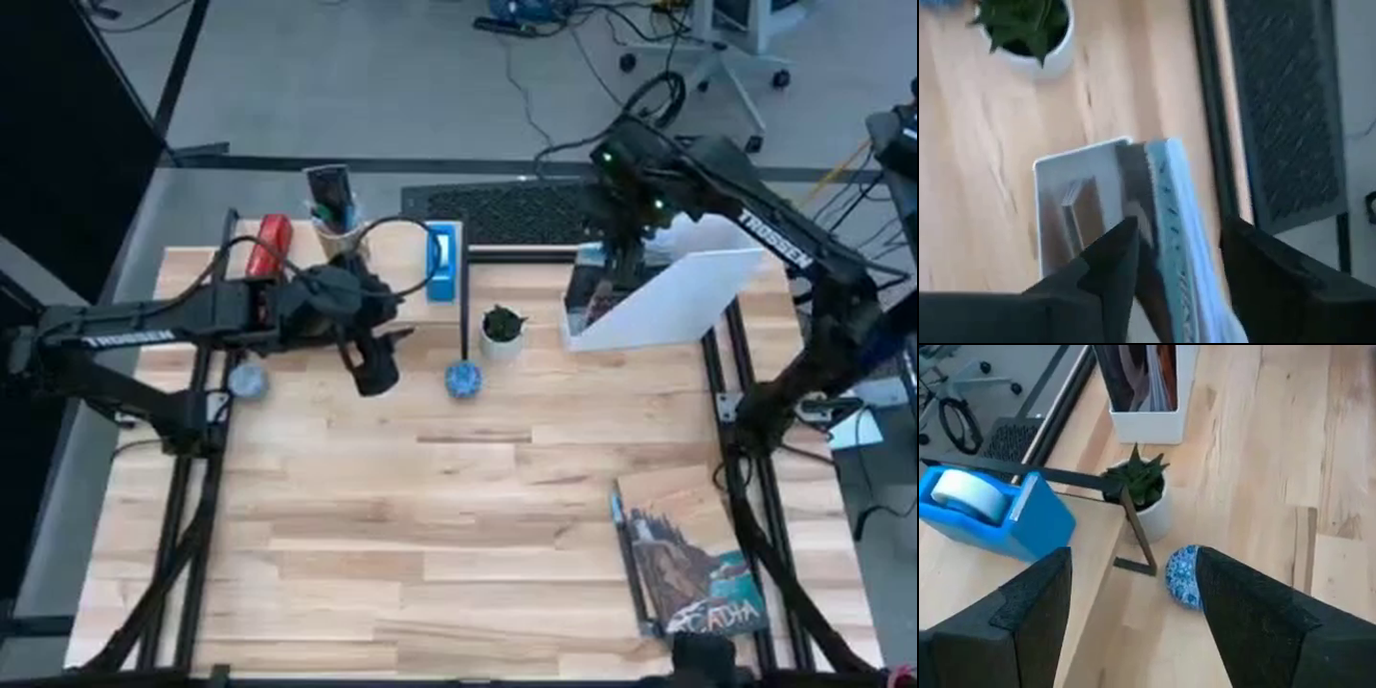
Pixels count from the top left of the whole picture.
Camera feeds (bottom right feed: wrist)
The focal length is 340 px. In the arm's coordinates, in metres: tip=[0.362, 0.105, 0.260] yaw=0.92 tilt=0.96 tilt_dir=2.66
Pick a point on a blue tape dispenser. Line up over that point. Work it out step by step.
Blue tape dispenser: at (984, 506)
Where the gripper would land: (1185, 672)
Gap right in the picture ≈ -0.116 m
Gap up in the picture ≈ 0.085 m
Picture right, in the arm's axes = (cos(yaw), sin(yaw)) = (cos(0.92), sin(0.92)) = (0.606, 0.796)
Picture up, in the arm's axes = (-sin(yaw), cos(yaw)) = (-0.796, 0.606)
Move = gap right × picture right + gap up × picture up = -0.116 × (0.606, 0.796) + 0.085 × (-0.796, 0.606) = (-0.138, -0.041) m
Goal = tip + move = (0.362, 0.105) + (-0.138, -0.041) = (0.224, 0.064) m
Length of the move = √((-0.138)² + (-0.041)²) = 0.144 m
Lined up to begin with (within 0.02 m)? 0.144 ≥ 0.02, so no
